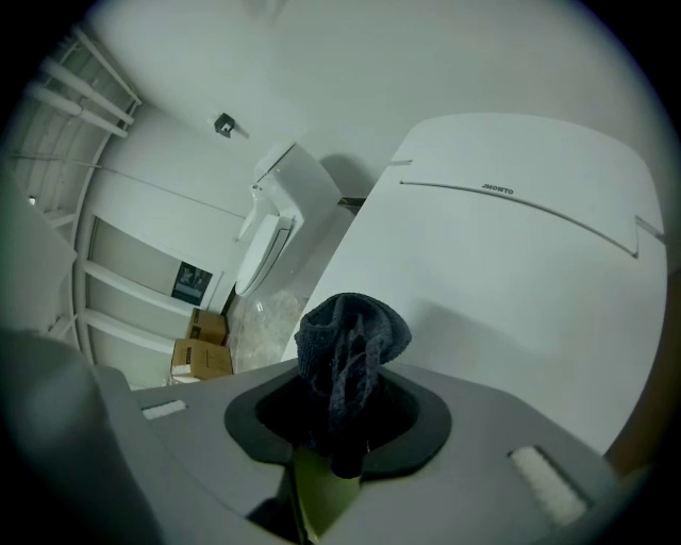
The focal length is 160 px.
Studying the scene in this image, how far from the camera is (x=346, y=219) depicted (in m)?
0.806

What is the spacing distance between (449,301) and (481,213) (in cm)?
9.9

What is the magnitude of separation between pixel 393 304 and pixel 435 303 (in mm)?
44

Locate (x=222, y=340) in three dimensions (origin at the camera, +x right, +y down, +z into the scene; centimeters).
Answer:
(-159.2, 85.5, 179.8)

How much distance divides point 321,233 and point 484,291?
714 millimetres

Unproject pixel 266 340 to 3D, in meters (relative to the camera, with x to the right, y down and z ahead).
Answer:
(-0.609, 0.520, 1.201)

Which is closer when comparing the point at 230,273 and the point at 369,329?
the point at 369,329

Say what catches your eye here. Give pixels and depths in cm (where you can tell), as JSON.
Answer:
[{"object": "cloth", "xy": [350, 342], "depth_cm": 8.6}, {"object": "green brush", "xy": [318, 496]}]

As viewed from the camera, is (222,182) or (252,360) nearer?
(252,360)

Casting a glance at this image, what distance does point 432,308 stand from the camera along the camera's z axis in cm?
13.6

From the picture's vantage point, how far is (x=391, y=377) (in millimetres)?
72

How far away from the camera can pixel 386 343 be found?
8.5 centimetres

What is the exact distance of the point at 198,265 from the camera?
6.177 ft

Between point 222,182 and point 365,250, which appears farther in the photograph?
point 222,182

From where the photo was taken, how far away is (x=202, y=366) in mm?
1135

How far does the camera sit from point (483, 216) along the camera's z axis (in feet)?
0.408

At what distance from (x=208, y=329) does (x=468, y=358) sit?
244.6 centimetres

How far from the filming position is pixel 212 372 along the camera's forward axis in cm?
116.9
